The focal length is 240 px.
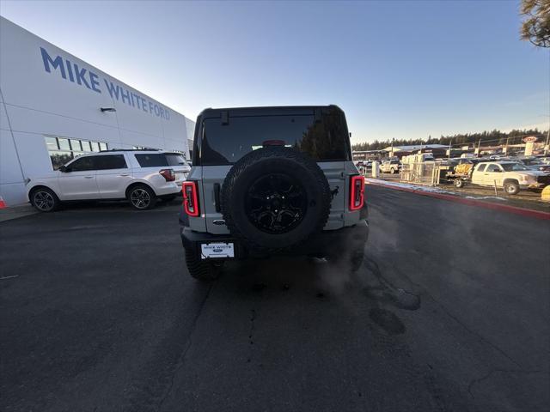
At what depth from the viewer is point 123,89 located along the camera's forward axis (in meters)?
16.5

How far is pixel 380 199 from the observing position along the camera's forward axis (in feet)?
35.2

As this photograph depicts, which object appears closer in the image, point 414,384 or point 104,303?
point 414,384

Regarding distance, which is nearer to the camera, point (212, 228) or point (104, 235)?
point (212, 228)

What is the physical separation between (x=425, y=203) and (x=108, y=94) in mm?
18296

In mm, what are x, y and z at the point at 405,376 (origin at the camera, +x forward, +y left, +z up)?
(1854, -1006, -1318)

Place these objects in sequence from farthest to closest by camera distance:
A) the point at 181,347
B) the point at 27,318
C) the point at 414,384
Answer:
the point at 27,318 > the point at 181,347 > the point at 414,384

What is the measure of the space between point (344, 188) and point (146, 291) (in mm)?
2905

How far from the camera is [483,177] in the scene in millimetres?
12906

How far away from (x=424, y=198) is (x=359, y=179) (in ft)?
31.7

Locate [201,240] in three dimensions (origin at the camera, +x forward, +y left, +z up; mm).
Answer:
(2699, 827, -392)

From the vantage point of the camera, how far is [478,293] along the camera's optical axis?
10.0ft

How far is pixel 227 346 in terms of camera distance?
7.25 feet

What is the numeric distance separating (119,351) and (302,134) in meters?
2.91

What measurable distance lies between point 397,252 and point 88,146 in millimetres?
15450

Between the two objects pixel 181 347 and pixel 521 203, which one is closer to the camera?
pixel 181 347

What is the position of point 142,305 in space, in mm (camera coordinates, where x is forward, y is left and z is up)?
(2904, 1608, -1202)

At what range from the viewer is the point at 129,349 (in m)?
2.20

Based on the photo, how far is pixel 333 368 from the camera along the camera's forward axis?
1939 mm

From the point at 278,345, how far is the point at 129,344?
4.62 ft

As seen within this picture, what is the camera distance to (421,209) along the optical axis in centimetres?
827

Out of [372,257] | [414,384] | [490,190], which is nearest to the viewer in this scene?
[414,384]

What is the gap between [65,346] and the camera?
226 cm
